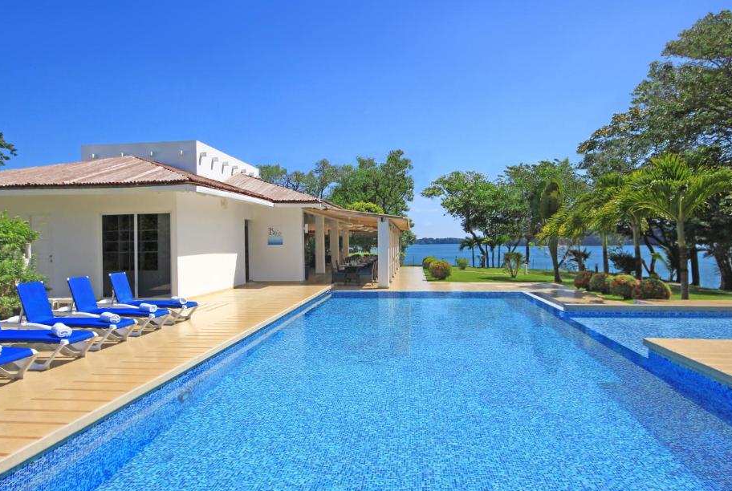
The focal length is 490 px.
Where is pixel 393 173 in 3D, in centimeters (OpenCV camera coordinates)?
(211, -557, 3783)

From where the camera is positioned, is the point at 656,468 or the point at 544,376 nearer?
the point at 656,468

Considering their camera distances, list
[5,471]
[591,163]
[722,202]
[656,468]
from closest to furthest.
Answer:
[5,471], [656,468], [722,202], [591,163]

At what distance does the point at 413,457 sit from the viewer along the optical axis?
4222 mm

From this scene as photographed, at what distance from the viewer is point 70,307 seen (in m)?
8.34

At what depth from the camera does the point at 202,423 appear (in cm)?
496

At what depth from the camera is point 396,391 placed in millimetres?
6023

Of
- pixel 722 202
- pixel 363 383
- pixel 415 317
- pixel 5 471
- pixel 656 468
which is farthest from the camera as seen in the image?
pixel 722 202

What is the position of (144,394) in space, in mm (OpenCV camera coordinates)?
(-2311, 1547, 5045)

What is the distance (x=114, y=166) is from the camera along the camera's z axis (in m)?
13.5

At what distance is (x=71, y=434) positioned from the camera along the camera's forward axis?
3.96 meters

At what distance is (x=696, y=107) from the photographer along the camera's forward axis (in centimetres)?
1857

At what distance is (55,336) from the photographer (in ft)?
18.9

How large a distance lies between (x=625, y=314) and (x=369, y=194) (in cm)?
2758

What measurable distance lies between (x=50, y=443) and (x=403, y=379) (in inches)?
159

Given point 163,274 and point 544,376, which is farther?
point 163,274

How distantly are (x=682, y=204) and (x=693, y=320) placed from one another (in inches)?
121

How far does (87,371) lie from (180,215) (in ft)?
22.8

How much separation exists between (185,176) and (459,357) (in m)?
8.08

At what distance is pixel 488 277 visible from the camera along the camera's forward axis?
2167 centimetres

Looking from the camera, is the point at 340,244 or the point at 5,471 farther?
the point at 340,244

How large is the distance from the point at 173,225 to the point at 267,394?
23.8 feet

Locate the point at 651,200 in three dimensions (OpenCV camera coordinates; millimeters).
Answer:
(7305, -1169, 12767)
